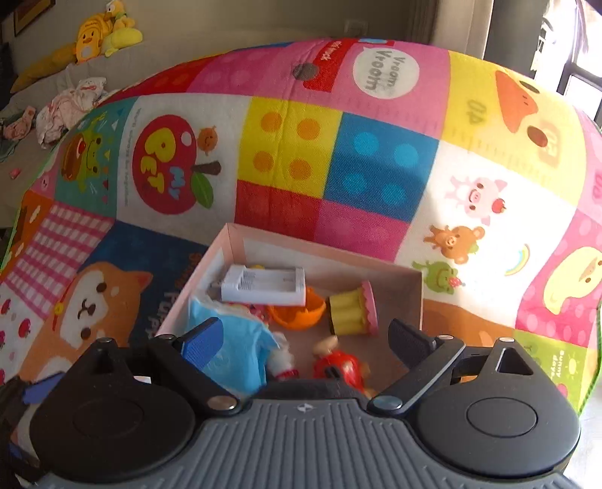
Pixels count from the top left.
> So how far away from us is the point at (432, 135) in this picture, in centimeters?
~24.0 cm.
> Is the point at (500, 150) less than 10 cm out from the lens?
No.
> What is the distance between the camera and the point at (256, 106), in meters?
~0.271 m.
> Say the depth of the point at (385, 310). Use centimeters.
~25.9 cm.
